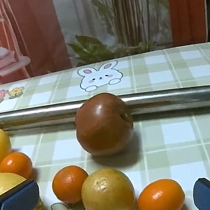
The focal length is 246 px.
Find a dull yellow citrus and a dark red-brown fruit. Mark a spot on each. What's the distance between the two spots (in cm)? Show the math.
Dull yellow citrus: at (108, 194), depth ≈ 19.0 cm
Dark red-brown fruit: at (104, 124), depth ≈ 23.3 cm
Difference in the image plane ≈ 5.6 cm
Depth difference = 23.3 − 19.0 = 4.3 cm
Distance = √(difference in the image plane² + depth difference²) = √(5.6² + 4.3²) = 7.1 cm
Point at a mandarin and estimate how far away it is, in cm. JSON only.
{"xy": [161, 201], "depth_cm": 18.3}
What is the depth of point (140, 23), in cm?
58.8
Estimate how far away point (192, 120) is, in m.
0.282
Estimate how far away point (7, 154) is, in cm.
26.9
